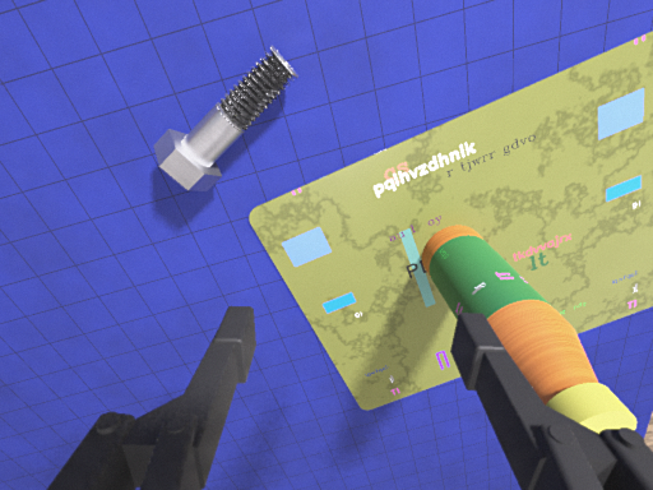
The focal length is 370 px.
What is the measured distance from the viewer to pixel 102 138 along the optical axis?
0.678 ft

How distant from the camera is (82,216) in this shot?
0.227 m

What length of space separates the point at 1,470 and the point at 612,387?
0.589m

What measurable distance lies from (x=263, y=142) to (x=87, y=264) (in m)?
0.144

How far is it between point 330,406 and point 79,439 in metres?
0.224

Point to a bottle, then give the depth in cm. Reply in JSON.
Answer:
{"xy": [522, 327], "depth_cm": 17.1}

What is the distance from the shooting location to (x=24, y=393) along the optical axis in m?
0.292

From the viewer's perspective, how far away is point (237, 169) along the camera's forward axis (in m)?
0.223

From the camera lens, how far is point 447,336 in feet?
1.015

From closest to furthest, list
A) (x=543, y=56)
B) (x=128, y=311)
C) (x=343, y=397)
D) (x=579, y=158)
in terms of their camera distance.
(x=543, y=56) < (x=579, y=158) < (x=128, y=311) < (x=343, y=397)

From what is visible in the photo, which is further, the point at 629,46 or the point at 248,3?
the point at 629,46

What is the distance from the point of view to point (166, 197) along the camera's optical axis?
0.227m

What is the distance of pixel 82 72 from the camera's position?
190mm

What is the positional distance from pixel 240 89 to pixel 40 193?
139 millimetres

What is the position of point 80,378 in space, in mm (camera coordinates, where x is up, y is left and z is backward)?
(-106, 194, -291)

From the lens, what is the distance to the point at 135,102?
20.0 centimetres

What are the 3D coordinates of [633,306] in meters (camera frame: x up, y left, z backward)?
(-0.053, -0.264, -0.316)

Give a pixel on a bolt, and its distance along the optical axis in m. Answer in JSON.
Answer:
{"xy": [221, 125], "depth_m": 0.186}

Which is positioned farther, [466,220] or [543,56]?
[466,220]
